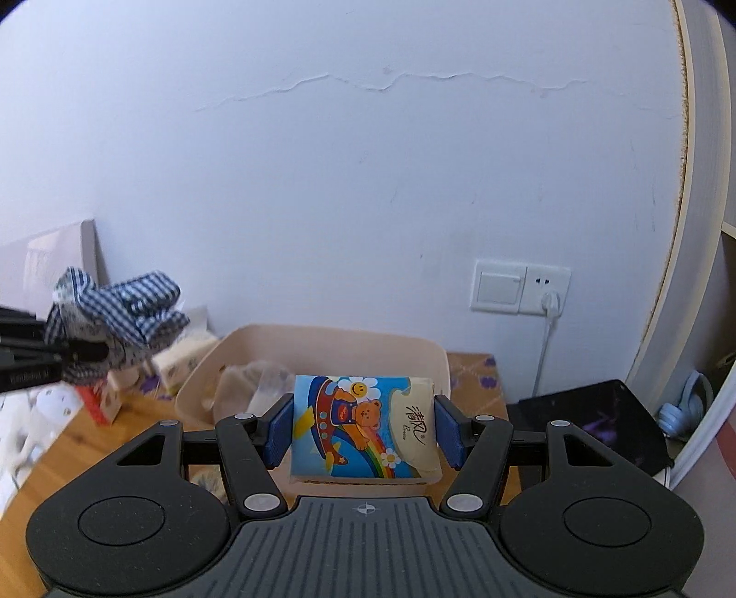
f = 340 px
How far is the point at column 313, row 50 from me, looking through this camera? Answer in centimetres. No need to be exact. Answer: 39 centimetres
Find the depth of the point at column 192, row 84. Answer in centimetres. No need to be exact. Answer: 42 centimetres
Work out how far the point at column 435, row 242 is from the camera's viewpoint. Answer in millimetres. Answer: 517 millimetres
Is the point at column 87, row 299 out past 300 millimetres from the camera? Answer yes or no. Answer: no
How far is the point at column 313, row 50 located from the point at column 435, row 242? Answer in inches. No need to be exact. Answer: 14 inches
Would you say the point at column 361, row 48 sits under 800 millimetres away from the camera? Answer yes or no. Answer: yes
